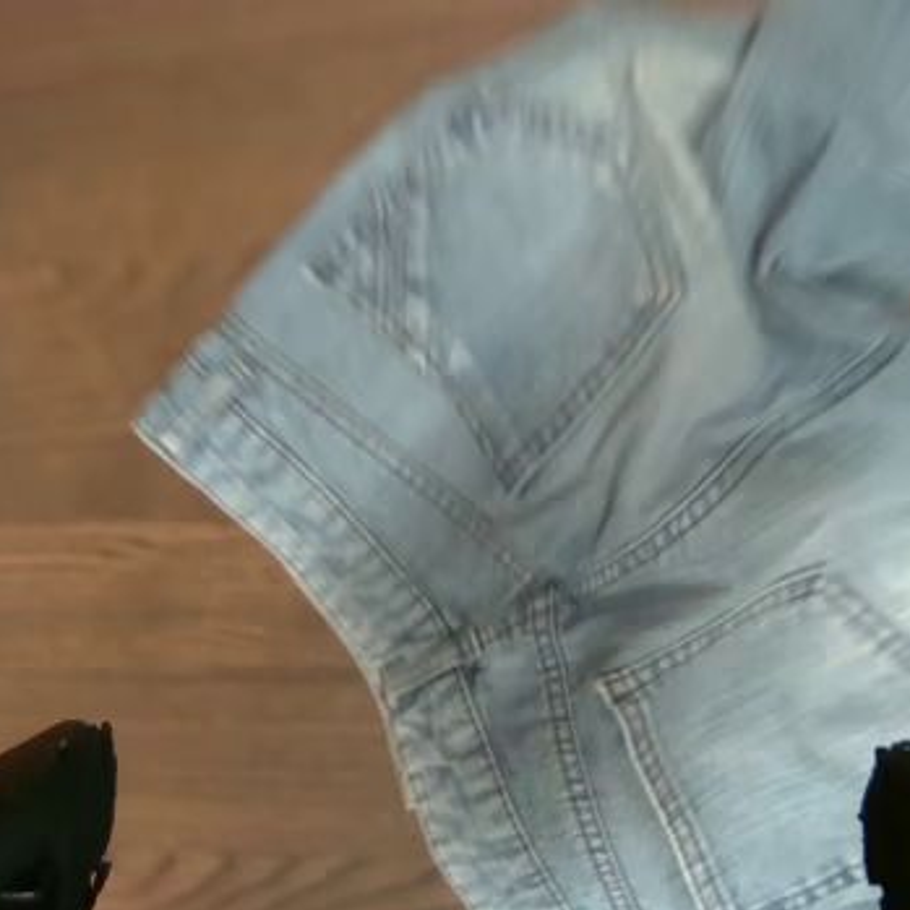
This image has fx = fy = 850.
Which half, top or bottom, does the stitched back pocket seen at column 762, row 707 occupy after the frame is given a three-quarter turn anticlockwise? bottom
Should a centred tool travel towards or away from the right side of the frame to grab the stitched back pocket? towards
